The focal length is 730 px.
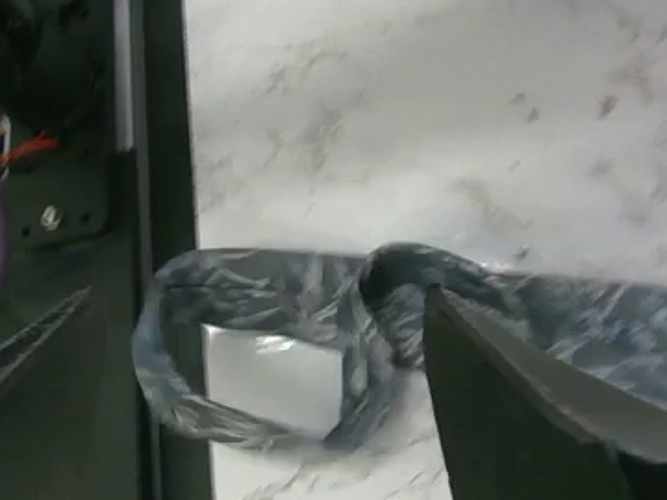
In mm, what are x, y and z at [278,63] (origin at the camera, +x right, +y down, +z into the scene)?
(-32, -107, 411)

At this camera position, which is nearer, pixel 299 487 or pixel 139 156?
pixel 299 487

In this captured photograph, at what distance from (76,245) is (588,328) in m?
0.273

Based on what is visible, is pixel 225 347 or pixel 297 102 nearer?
pixel 225 347

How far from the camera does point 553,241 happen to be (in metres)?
0.346

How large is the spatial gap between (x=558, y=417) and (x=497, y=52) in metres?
0.300

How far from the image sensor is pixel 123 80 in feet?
1.393

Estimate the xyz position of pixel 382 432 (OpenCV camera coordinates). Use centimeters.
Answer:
(2.2, 8.4, 34.3)

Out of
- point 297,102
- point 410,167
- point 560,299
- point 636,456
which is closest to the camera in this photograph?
point 636,456

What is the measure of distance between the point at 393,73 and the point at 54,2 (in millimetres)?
228

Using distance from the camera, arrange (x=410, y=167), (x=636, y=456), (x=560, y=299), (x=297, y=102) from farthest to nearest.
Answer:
1. (x=297, y=102)
2. (x=410, y=167)
3. (x=560, y=299)
4. (x=636, y=456)

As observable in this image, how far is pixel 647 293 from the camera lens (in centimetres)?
33.0

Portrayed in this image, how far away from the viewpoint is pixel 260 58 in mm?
415

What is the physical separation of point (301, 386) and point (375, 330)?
0.048 m

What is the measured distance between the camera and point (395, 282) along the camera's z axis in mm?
349

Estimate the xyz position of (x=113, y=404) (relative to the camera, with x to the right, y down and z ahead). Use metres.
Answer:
(-0.116, 0.081, 0.379)

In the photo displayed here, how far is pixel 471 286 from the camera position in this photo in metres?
0.343

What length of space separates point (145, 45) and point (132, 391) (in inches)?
8.43

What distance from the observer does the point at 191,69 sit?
426 millimetres

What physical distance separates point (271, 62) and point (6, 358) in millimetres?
321

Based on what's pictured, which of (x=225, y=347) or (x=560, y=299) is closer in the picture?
(x=560, y=299)

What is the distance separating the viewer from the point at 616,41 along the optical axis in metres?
0.364

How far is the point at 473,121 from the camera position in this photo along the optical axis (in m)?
0.372
